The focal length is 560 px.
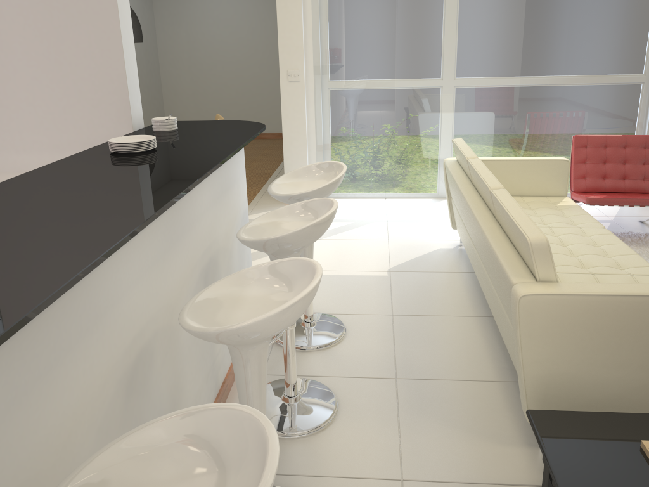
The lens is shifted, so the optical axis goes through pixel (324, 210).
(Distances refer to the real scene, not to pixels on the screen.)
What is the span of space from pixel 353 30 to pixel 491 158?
7.04 feet

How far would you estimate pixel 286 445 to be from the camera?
2.43 metres

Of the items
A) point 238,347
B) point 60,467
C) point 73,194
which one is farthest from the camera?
point 73,194

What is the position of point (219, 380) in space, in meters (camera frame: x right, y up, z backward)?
(-0.50, -0.81, -2.68)

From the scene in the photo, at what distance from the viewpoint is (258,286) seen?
187 cm

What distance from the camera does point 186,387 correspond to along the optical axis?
7.26 ft

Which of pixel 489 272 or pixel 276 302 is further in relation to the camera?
pixel 489 272

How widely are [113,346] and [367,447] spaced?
1.29m

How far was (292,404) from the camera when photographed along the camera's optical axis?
2.62 m

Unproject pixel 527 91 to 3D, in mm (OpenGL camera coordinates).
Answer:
(2072, 1211, -5724)

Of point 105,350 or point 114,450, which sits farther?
point 105,350

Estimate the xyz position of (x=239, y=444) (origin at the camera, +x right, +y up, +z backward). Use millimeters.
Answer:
(-162, -448, -1076)

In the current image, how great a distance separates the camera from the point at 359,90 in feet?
19.3

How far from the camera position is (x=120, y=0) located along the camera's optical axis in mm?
3024

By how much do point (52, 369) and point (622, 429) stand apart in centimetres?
174

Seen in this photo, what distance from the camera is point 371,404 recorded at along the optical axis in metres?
2.70

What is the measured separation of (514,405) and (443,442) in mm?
459

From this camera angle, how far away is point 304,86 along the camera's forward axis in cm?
575

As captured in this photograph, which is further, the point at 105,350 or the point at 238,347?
the point at 238,347

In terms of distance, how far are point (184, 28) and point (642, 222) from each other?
25.6 feet

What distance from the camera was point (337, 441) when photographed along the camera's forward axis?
8.04 feet

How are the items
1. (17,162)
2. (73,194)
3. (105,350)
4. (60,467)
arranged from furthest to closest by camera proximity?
(17,162) > (73,194) > (105,350) > (60,467)

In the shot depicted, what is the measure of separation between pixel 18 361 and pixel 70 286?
0.62 ft
